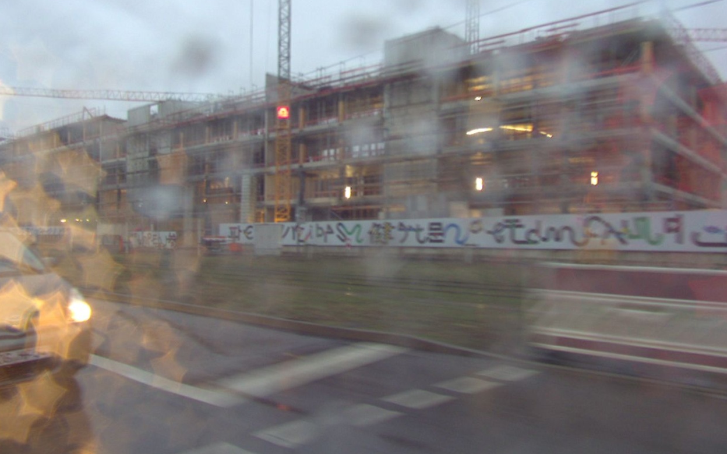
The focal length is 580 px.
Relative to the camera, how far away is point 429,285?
17.2m

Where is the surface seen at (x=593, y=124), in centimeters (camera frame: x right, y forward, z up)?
(1649, 4402, 723)

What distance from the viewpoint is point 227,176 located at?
68225 mm

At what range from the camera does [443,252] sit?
138ft

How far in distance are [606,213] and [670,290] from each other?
1185 inches

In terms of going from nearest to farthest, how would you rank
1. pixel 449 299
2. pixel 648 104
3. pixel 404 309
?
pixel 404 309
pixel 449 299
pixel 648 104

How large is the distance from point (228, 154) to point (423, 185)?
30.3m

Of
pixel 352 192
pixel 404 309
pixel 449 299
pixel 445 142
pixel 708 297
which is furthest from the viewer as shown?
pixel 352 192

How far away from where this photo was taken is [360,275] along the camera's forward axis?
2219 cm

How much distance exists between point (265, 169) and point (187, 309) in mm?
55524

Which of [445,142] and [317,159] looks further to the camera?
[317,159]

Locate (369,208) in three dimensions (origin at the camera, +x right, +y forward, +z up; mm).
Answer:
(484, 53521, 1648)

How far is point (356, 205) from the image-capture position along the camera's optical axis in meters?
57.0

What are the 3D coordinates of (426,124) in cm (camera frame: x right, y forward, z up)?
(544, 5225, 879)

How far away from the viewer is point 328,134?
194 feet

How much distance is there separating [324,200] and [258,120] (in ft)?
51.0

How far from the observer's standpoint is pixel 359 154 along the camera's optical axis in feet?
179

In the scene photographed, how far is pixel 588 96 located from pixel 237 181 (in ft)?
128

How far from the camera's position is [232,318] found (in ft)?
30.8

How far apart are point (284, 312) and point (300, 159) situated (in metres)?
52.8

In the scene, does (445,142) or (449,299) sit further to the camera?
(445,142)

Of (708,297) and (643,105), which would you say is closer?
(708,297)

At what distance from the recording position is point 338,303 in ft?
35.9
